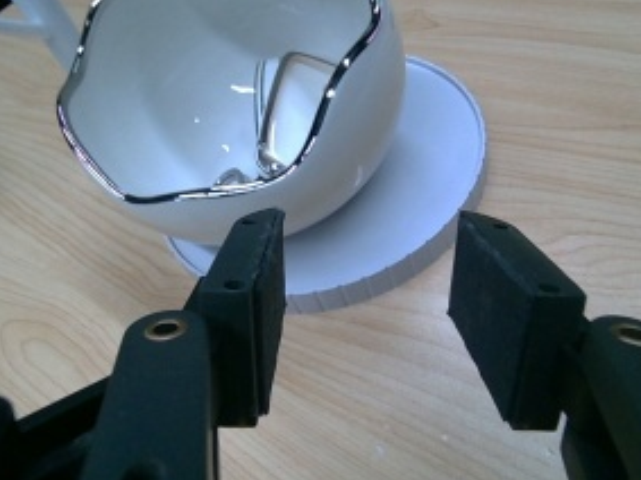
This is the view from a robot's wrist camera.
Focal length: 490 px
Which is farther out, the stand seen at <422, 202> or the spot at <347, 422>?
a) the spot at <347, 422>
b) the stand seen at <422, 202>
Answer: b
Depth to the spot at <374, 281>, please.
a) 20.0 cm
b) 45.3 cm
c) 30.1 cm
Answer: a
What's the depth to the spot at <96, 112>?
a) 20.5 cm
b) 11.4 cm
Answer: a
